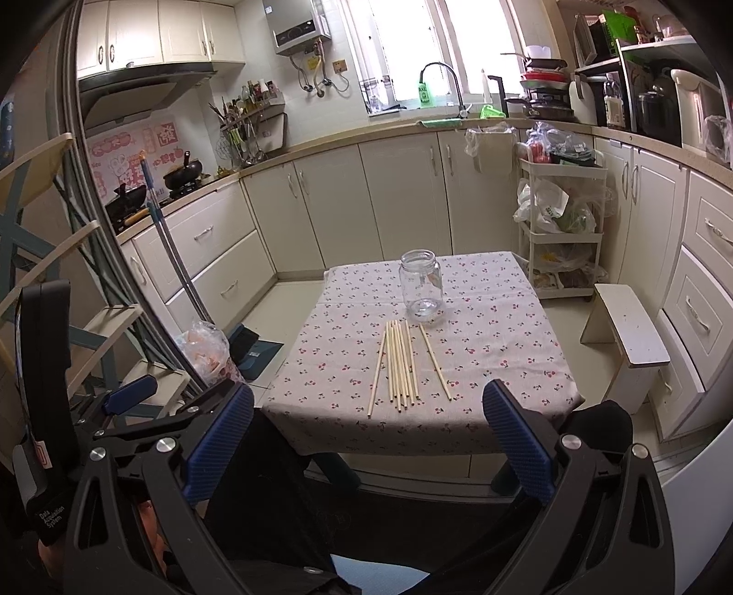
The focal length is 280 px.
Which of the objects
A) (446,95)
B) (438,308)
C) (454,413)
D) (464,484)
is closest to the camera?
(454,413)

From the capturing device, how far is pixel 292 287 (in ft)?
5.661

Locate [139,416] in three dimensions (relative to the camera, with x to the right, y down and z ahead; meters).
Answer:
(-0.389, 0.186, 0.331)

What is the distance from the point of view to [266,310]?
1569 mm

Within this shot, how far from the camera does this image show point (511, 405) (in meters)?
0.093

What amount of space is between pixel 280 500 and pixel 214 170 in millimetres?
2254

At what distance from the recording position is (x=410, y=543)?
1.670ft

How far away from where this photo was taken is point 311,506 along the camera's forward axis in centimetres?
34.2

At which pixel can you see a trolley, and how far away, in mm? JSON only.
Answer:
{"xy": [564, 229], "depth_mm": 888}

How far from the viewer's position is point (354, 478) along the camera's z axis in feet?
2.186

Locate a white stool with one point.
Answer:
[627, 338]

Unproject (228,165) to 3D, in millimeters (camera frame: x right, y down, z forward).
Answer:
(-1072, -1083, 1769)

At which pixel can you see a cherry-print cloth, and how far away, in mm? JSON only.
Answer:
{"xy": [494, 338], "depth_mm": 467}

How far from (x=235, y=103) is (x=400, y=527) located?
97.82 inches

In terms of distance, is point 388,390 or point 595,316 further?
point 595,316

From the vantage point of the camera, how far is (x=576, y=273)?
1005 millimetres

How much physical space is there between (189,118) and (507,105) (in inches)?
85.28

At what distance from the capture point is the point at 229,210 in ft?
4.519

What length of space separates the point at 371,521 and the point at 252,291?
1.396m

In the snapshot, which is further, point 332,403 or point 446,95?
point 446,95

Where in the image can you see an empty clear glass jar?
(420, 284)
